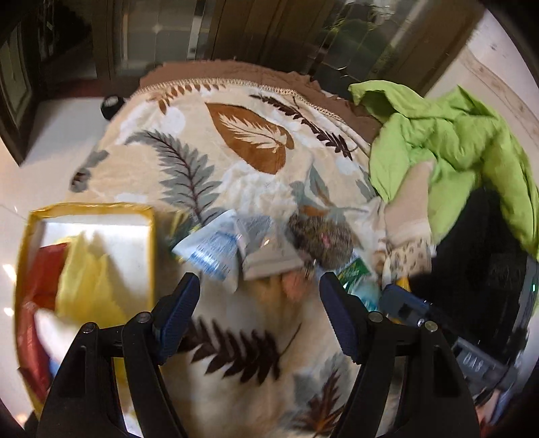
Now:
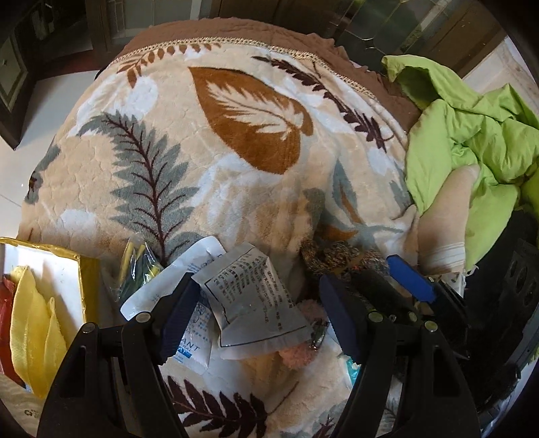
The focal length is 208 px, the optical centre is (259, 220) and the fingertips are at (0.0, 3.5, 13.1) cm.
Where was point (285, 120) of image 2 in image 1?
[274, 139]
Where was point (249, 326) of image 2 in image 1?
[261, 256]
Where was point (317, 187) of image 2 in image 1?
[298, 180]
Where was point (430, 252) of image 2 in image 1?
[396, 229]
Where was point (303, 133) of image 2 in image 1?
[287, 148]
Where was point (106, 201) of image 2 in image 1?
[156, 188]
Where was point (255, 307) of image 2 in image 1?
[265, 244]
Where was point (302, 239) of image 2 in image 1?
[291, 212]
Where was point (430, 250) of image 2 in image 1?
[396, 228]
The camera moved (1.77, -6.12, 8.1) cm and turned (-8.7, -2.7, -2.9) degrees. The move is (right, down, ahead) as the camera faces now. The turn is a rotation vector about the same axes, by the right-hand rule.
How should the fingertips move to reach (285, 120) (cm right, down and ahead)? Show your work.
In image 1: (274, 139)
Lens distortion: too large to triangulate
Estimated depth: about 18.5 cm
Right of the camera: about 2.5 cm
Down from the camera: about -9.8 cm
From the fingertips = (right, down, depth) - fingertips = (2.5, -9.8, 18.5) - (0.0, 3.5, 13.1) = (2.5, -13.3, 5.4) cm
Between the fingers? no
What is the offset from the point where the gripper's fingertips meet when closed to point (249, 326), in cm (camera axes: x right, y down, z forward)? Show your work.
In image 1: (261, 256)
Lens distortion: too large to triangulate
Estimated depth: about 11.1 cm
Right of the camera: about -0.6 cm
Down from the camera: about 6.2 cm
From the fingertips = (right, down, depth) - fingertips = (-0.6, 6.2, 11.1) - (0.0, 3.5, 13.1) = (-0.6, 2.7, -2.0) cm
Between the fingers? no
